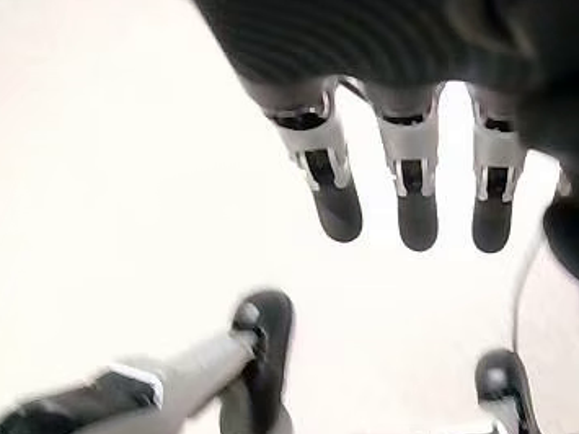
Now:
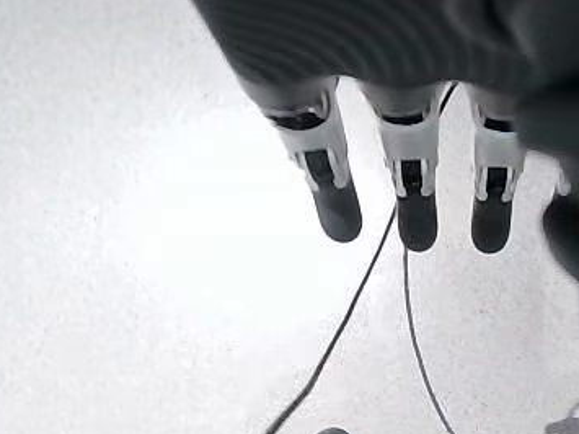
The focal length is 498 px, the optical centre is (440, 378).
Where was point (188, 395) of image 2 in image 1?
[375, 262]
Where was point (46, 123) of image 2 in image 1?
out of view
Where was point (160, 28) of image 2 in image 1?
out of view
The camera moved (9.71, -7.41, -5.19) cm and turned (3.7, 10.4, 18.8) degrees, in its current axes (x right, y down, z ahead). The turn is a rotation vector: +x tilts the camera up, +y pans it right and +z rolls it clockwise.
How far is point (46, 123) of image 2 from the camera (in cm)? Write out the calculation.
Same point in image 1: out of view, so can't triangulate
Estimated depth ≈ 63.7 cm
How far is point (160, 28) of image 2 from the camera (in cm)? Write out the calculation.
Same point in image 1: out of view, so can't triangulate
Estimated depth ≈ 63.3 cm
